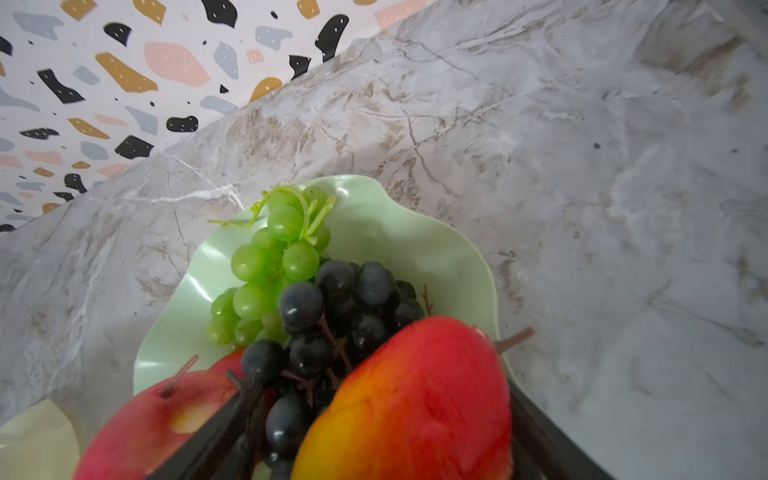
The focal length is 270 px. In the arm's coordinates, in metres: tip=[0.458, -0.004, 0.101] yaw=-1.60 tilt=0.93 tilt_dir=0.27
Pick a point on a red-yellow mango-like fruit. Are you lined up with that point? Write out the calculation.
Red-yellow mango-like fruit: pixel (415, 398)
Where the gripper would land, going straight down: (379, 392)
Offset right in the picture: about 0.020 m
Offset up in the picture: about 0.002 m
Picture right, in the arm's axes = (cos(yaw), sin(yaw)) = (cos(-1.60), sin(-1.60)) = (-0.029, -1.000)
Picture up, in the arm's axes = (-sin(yaw), cos(yaw)) = (1.000, -0.029)
Move = offset right * picture right + offset up * picture up = 0.020 * (-0.029, -1.000) + 0.002 * (1.000, -0.029) = (0.001, -0.020) m
Target = tip + move = (0.458, -0.004) + (0.001, -0.020) = (0.459, -0.024) m
Distance to move = sqrt(0.001^2 + (-0.020)^2) = 0.02002 m
Lined up (within 0.02 m)? 0.02002 >= 0.02, so no
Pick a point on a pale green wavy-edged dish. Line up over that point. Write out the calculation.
Pale green wavy-edged dish: pixel (394, 216)
Where the gripper would land, going straight down: (379, 392)
Offset right in the picture: about 0.002 m
Offset up in the picture: about 0.073 m
Picture right, in the arm's axes = (cos(yaw), sin(yaw)) = (cos(-1.60), sin(-1.60)) = (-0.029, -1.000)
Picture up, in the arm's axes = (-sin(yaw), cos(yaw)) = (1.000, -0.029)
Move = offset right * picture right + offset up * picture up = 0.002 * (-0.029, -1.000) + 0.073 * (1.000, -0.029) = (0.073, -0.004) m
Target = tip + move = (0.458, -0.004) + (0.073, -0.004) = (0.531, -0.008) m
Distance to move = sqrt(0.073^2 + (-0.004)^2) = 0.073 m
Lined up to begin with (within 0.02 m)? 0.073 >= 0.02, so no
